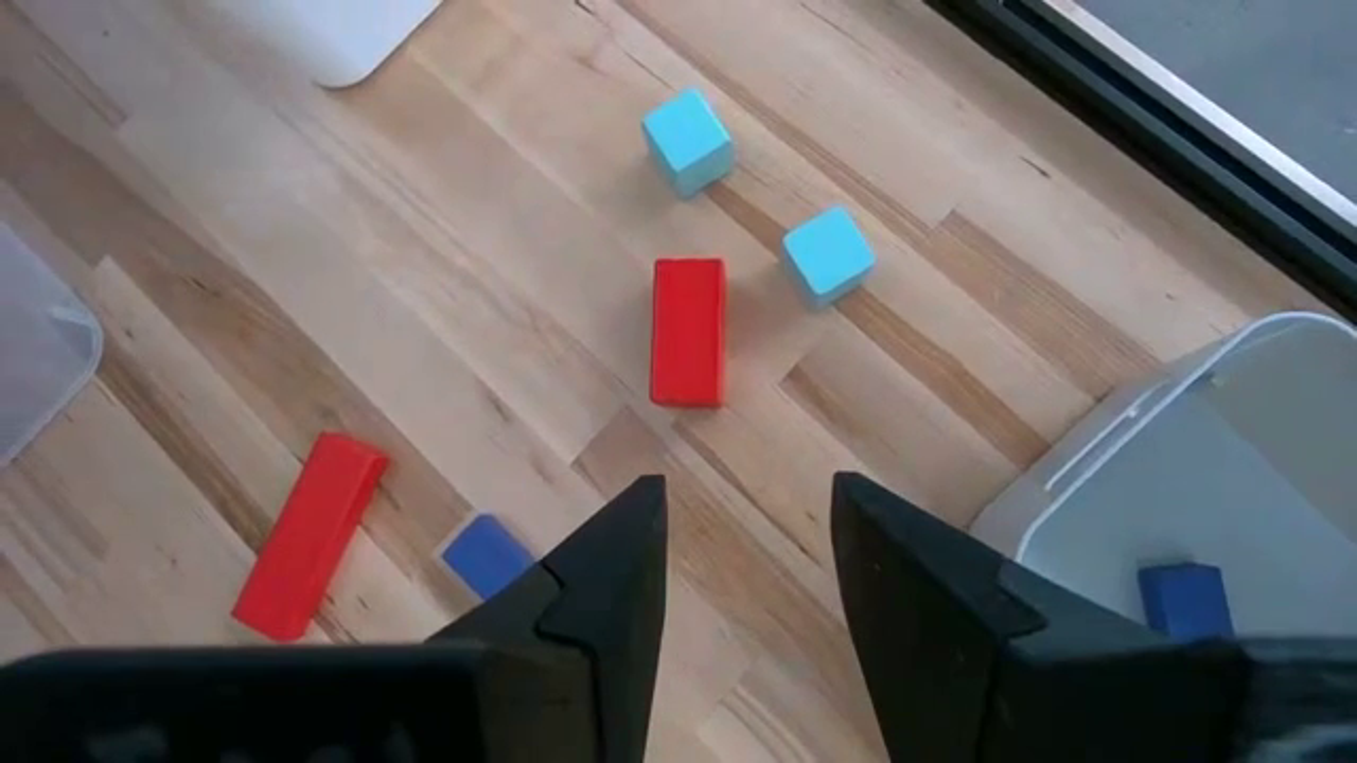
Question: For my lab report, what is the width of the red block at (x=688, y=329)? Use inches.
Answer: 1.2 inches.

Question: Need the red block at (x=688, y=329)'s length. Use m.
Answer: 0.064 meters.

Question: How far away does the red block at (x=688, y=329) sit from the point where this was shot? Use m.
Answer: 0.286 meters.

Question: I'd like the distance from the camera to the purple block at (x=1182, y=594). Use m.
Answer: 0.272 meters.

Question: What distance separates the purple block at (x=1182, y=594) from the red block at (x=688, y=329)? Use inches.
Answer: 8.9 inches.

